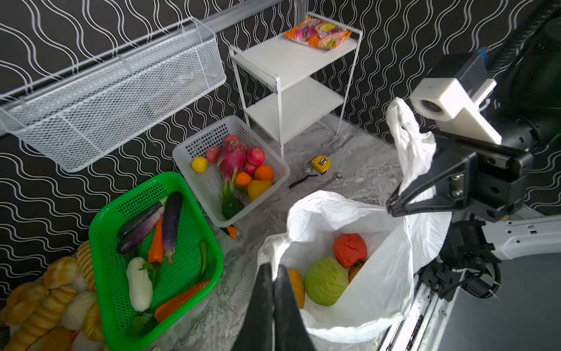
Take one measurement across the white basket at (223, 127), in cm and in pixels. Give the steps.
True size ≈ 26.5 cm
Edge pixels: (193, 192), (265, 143)
Apparent size = √((265 - 193)² + (192 - 143)²) = 87 px
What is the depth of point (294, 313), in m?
0.064
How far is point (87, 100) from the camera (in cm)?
34.2
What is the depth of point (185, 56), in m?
0.420
